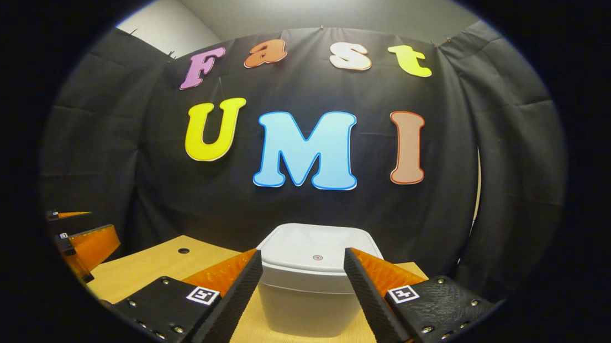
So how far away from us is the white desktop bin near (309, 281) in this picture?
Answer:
about 0.189 m
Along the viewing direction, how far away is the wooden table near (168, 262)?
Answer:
about 0.430 m
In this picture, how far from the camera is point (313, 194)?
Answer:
about 0.592 m
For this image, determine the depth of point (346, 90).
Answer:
about 0.602 m
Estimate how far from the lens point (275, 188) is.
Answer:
about 0.606 m
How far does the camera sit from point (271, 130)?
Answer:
about 0.604 m
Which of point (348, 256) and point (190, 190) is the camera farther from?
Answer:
point (190, 190)
